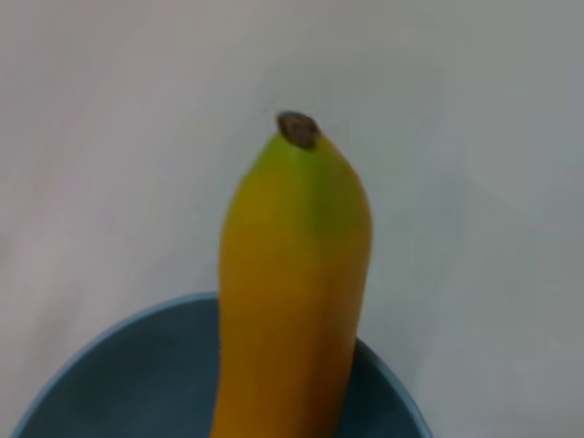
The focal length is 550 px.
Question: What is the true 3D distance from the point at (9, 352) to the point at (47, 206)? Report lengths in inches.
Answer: 3.4 in

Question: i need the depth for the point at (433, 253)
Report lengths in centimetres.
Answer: 25.4 cm

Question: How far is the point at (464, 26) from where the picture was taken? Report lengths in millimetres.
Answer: 320 mm

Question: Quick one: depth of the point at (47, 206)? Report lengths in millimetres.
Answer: 324 mm

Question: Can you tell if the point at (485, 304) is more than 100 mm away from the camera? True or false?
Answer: true

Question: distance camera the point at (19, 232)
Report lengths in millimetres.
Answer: 320 mm

